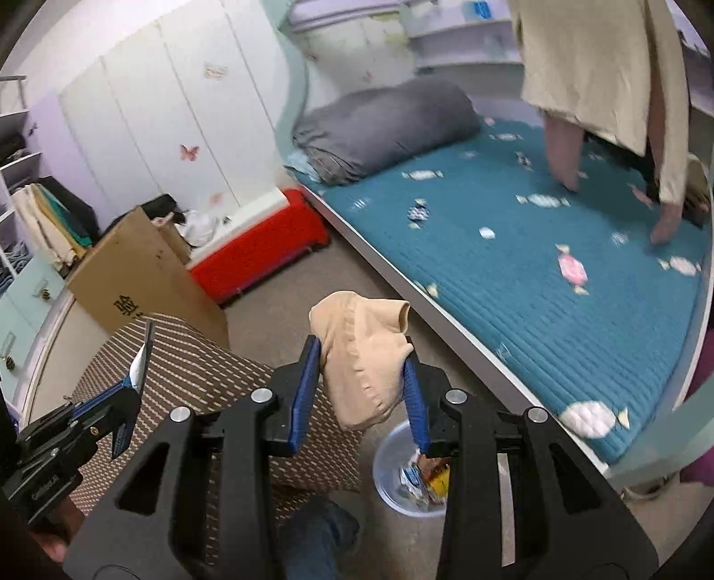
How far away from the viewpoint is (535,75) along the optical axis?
0.387m

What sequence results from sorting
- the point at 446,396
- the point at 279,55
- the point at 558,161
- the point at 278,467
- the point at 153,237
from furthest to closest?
the point at 279,55 → the point at 153,237 → the point at 558,161 → the point at 278,467 → the point at 446,396

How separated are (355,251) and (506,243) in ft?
3.284

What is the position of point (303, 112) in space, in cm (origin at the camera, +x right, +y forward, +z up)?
(-33.5, 142.3, 108.3)

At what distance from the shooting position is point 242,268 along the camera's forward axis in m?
1.466

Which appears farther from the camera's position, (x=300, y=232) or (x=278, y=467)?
(x=300, y=232)

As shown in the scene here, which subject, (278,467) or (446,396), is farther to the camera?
(278,467)

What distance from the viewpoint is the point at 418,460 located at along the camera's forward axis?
664mm

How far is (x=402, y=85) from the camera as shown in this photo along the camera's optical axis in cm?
113.9

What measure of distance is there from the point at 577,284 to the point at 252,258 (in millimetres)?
1470

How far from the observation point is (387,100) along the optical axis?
1.098m

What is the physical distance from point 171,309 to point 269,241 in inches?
25.65

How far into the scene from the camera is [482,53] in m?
0.993

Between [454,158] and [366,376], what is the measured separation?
1.212m

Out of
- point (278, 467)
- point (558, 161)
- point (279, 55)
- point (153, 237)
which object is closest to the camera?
point (278, 467)

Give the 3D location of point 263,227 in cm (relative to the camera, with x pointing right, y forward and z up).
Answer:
(-50.0, 139.9, 33.1)

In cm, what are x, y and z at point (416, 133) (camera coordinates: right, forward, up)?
(27.0, 109.0, 70.5)

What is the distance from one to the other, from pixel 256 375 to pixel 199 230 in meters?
1.375

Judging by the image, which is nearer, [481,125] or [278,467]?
[278,467]

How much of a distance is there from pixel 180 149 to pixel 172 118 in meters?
0.202

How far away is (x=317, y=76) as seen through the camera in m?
1.323

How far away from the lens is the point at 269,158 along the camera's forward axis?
1.525m

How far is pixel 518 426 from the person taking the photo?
6.5 centimetres
